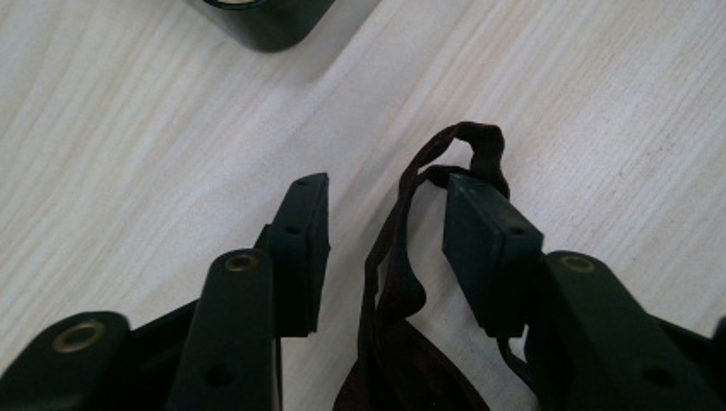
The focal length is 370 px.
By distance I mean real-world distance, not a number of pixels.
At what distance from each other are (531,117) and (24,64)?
0.625 feet

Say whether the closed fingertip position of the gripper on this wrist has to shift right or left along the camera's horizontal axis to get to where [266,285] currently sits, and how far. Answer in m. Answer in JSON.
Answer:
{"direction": "left", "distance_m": 0.027}

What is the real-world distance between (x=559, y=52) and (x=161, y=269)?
160 millimetres

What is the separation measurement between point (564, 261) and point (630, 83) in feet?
0.30

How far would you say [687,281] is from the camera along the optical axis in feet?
0.40

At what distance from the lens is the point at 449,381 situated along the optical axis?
4.66 inches

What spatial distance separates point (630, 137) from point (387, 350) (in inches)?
4.26

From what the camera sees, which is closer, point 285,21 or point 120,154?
point 285,21

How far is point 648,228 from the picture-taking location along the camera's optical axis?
0.12 metres

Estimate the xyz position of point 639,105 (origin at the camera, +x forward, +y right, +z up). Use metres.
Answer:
(0.125, 0.094, 0.034)

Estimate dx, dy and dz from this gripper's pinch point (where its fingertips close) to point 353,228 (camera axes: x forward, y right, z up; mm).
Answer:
(18, -13, -6)

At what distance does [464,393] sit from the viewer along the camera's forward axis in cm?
11.8

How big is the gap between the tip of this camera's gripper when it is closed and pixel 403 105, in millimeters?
42

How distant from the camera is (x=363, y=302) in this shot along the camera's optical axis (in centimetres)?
12.7

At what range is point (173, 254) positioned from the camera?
13.4 cm

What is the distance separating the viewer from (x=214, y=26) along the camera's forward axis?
138mm

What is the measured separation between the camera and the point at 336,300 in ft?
0.42

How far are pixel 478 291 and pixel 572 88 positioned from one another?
0.285 feet

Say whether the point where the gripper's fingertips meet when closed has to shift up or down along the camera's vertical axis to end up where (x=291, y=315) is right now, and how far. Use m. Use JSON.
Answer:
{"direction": "down", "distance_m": 0.022}

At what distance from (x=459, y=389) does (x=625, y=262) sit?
69 millimetres

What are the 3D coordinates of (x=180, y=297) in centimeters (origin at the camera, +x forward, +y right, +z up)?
(13.3, -6.6, -3.3)

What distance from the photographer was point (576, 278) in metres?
0.07

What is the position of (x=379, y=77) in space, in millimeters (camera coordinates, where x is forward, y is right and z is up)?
(132, 6, 45)
